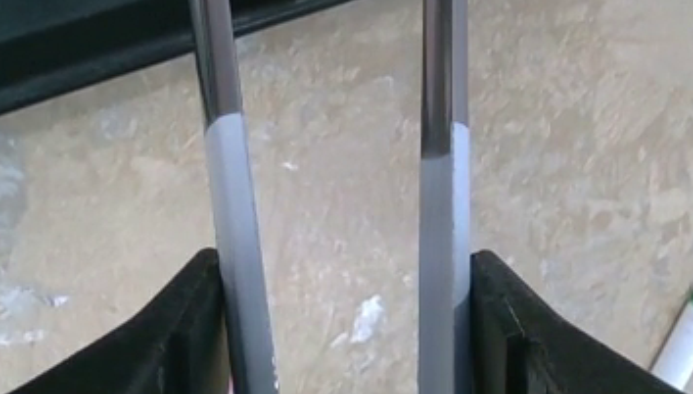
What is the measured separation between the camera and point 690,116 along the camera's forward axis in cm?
30.5

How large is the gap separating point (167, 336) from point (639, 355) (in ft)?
0.838

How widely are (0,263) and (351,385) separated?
11.3cm

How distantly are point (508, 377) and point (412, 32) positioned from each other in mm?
167

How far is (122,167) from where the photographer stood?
23.2cm

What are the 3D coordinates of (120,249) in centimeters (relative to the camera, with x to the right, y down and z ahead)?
(-6.3, 1.5, 23.6)

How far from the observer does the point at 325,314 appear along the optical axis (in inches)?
10.40

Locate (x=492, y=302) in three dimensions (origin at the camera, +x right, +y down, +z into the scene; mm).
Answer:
(21, 15, 121)

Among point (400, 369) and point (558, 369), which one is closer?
point (558, 369)

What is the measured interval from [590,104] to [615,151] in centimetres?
2.1

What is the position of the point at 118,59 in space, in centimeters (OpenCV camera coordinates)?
(-5.5, -3.3, 20.3)

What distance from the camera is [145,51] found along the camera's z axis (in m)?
0.206

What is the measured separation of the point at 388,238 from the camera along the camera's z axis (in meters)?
0.267

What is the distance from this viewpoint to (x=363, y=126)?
0.842ft

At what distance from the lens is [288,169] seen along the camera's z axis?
9.86 inches

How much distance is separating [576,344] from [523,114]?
185 millimetres

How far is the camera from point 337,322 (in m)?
0.266

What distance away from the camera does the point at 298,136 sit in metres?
0.249

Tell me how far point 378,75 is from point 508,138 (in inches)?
2.02
